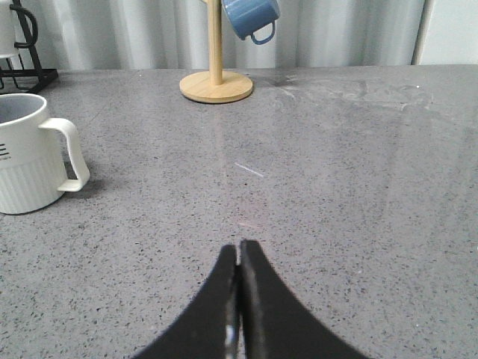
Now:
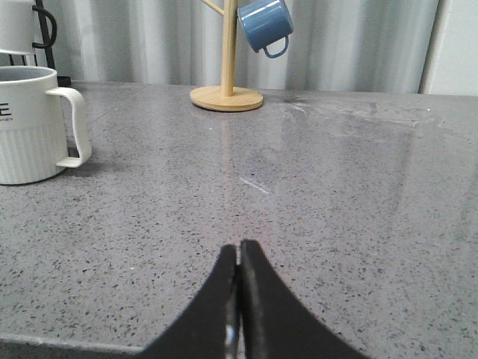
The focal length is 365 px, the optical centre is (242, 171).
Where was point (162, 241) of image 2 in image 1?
[165, 271]
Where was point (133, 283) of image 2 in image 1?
[143, 320]
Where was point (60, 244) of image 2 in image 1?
[72, 281]
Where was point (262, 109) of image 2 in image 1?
[252, 97]
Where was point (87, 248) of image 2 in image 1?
[98, 284]
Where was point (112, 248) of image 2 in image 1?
[120, 282]
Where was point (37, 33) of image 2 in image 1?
[19, 32]
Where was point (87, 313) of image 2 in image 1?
[105, 355]
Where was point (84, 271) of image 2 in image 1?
[97, 309]
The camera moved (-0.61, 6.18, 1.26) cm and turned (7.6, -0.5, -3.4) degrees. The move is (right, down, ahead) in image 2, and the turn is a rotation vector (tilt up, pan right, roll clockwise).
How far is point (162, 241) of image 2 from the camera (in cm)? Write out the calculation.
Same point in image 1: (165, 271)
Lens distortion: small
With the camera's turn undone = (165, 271) rotated by (-7.6, 0.5, 3.4) degrees = (157, 320)
Parallax in y = 320 - 241 = 79 px
Pixels from centre = 320 - 171 = 149 px
Depth = (focal length · move down - pixels from centre · move ahead) / parallax = (365 · 6.18 - 149 · 1.26) / 79 = (2255.7 - 187.74) / 79 = 2067.96 / 79 = 26.2 cm
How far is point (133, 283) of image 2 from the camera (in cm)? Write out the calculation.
Same point in image 1: (143, 320)
Lens distortion: small
With the camera's turn undone = (143, 320) rotated by (-7.6, 0.5, 3.4) degrees = (129, 373)
Parallax in y = 373 - 283 = 90 px
Pixels from centre = 373 - 171 = 202 px
Depth = (focal length · move down - pixels from centre · move ahead) / parallax = (365 · 6.18 - 202 · 1.26) / 90 = (2255.7 - 254.52) / 90 = 2001.18 / 90 = 22.2 cm
